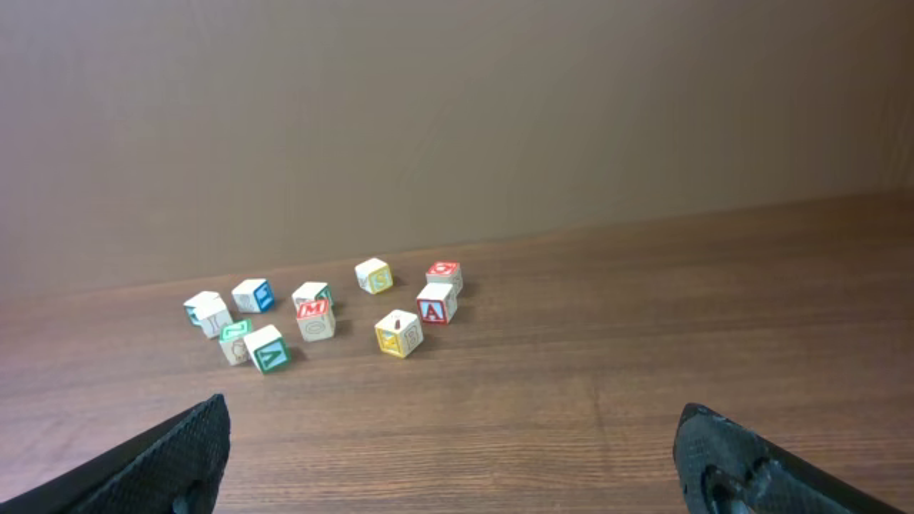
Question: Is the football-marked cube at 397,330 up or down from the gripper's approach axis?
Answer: down

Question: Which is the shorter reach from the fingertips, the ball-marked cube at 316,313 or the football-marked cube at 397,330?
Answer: the football-marked cube

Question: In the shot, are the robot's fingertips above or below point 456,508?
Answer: above

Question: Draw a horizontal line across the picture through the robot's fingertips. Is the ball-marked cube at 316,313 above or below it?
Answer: above

